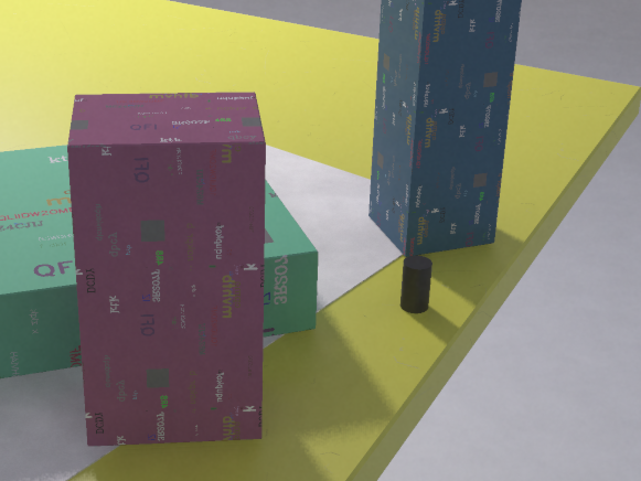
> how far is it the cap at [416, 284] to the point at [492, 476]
Going straight from the cap at [416, 284] to the point at [492, 476] covers 96.8 cm.
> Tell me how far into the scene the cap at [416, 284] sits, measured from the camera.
The distance from the camera to the cap at [416, 284] is 76.2 cm.
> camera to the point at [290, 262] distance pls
The camera sees the point at [290, 262] at a depth of 72.1 cm.
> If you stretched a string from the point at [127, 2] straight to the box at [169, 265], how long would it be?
Measured point to point, the point at [127, 2] and the box at [169, 265] are 78.5 cm apart.
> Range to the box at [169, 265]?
The distance between the camera and the box at [169, 265] comes out to 59.6 cm.
